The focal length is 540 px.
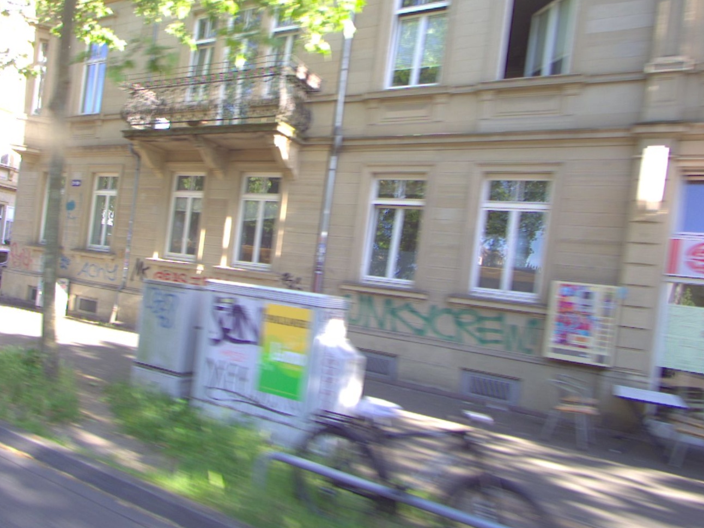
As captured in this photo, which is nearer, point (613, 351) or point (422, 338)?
point (613, 351)

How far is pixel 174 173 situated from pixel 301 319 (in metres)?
8.42

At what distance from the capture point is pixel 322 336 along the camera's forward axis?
493 centimetres

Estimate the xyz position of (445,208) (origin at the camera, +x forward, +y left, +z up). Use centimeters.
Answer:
(941, -156, 90)

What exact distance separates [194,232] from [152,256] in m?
1.40

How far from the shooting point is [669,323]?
26.3 feet

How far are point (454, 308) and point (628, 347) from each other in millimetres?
2500

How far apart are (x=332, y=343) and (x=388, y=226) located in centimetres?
756

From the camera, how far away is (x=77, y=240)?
1345 cm

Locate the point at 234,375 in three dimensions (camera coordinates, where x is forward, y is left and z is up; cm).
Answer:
(526, 119, -108)

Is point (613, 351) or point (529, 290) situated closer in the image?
point (613, 351)

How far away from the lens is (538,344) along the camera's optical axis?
28.2 feet

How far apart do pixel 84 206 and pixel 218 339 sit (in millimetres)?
10084

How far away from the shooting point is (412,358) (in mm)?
9302

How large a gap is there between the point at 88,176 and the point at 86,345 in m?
5.77

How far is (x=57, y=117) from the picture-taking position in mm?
5736

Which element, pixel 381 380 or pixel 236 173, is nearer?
pixel 381 380

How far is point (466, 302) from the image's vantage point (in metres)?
9.01

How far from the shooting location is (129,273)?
1238cm

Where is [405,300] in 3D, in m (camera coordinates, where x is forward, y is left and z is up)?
(9.50, -0.91, -0.62)

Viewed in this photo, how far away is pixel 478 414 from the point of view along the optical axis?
26.6 ft

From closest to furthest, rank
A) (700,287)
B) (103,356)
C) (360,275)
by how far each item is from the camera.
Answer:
(700,287)
(103,356)
(360,275)

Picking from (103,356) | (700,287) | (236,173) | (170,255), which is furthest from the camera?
(170,255)
